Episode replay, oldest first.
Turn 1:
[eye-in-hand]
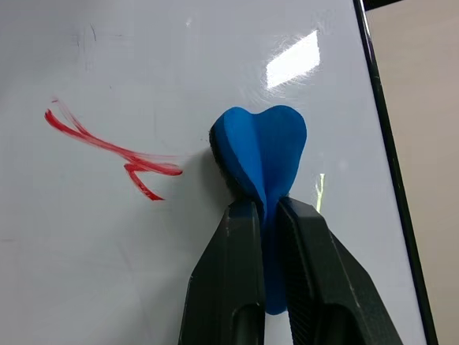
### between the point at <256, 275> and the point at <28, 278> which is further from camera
the point at <28, 278>

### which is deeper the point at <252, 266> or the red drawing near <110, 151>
the red drawing near <110, 151>

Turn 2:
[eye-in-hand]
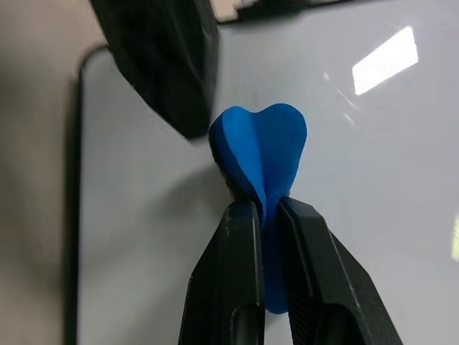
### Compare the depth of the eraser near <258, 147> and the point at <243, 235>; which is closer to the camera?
the point at <243, 235>

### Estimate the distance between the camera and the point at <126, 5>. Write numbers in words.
eight centimetres

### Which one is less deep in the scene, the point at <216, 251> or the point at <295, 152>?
the point at <216, 251>

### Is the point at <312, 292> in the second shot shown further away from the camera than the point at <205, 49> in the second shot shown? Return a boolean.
false

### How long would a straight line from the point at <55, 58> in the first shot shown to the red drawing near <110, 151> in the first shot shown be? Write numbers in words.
five centimetres

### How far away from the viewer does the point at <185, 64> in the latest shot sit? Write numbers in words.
nine centimetres

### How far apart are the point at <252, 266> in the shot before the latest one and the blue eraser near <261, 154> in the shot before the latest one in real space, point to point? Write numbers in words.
five centimetres

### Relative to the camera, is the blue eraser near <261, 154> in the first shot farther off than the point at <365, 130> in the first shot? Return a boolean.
false

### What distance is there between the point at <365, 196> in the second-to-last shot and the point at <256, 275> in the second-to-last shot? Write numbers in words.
eight centimetres

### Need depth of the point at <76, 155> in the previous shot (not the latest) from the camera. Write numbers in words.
twelve centimetres

